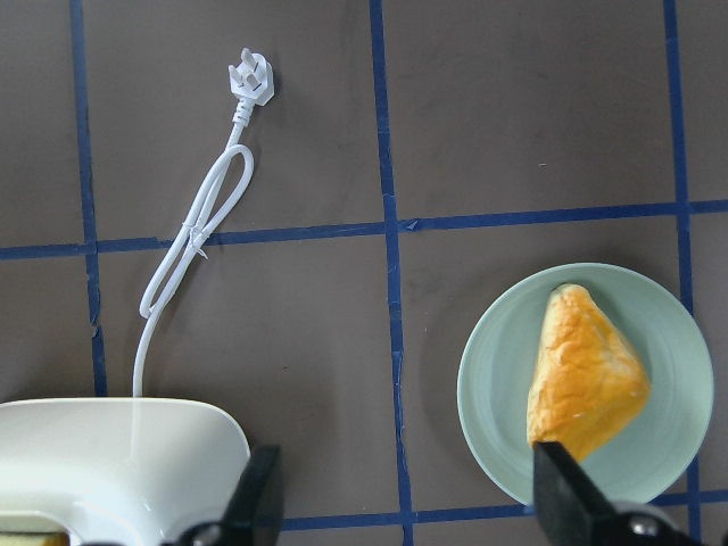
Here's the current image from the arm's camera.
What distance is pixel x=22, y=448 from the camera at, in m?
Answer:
About 0.304 meters.
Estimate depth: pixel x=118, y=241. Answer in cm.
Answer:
About 43.3 centimeters.
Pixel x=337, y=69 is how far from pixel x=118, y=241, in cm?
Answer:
About 22.6 centimeters.
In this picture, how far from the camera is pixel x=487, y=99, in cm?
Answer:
About 42.7 centimeters.
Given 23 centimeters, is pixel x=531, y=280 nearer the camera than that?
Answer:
No.
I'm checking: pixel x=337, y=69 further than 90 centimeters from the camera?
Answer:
No.
